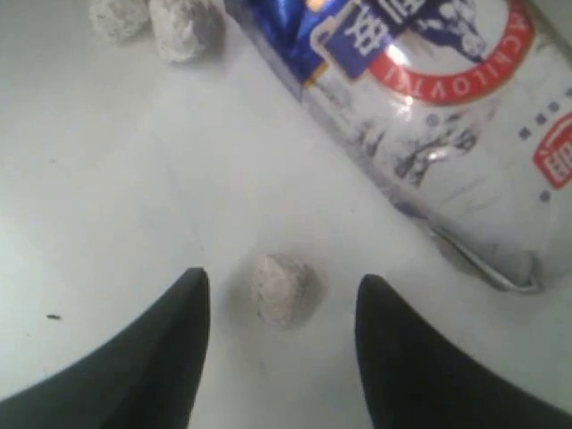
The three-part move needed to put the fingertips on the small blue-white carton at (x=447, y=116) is one inch right, two inches up and one inch back.
